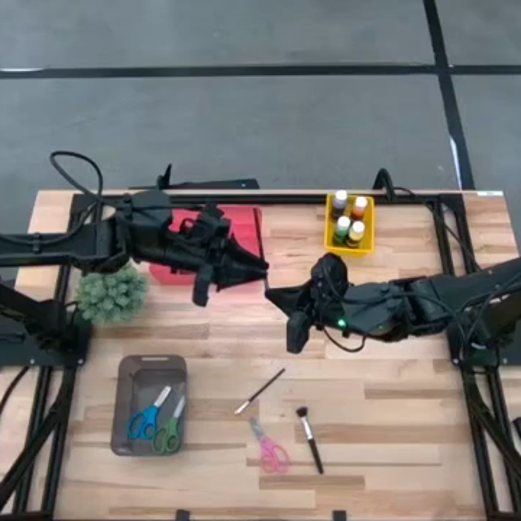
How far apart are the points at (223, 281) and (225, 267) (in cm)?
2.9
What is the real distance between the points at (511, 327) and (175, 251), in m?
0.65
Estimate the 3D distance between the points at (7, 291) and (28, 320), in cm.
8.5
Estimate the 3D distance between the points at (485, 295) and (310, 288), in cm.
24.6
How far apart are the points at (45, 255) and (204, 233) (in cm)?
23.2
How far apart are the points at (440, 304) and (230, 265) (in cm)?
29.7
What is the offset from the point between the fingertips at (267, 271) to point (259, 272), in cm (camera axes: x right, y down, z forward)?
-1.1, 0.2, -1.9
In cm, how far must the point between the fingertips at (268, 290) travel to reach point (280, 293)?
3.0
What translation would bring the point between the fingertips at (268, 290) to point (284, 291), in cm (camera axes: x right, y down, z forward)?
2.4, 0.1, -2.3
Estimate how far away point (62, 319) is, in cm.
91.9
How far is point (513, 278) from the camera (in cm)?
62.8
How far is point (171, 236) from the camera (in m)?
0.69
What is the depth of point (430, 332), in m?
0.62
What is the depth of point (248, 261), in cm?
72.7
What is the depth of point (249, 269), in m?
0.69
